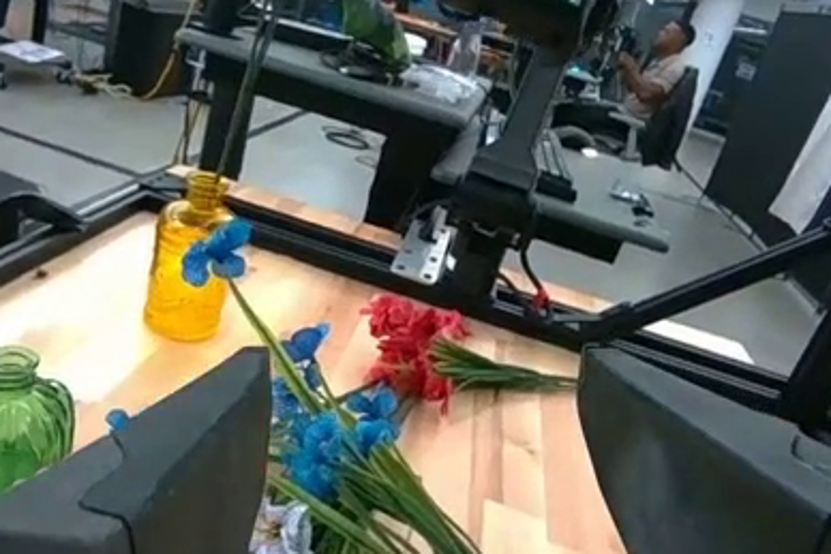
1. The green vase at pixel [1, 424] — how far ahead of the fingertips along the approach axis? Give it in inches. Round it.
8
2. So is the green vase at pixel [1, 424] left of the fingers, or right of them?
left
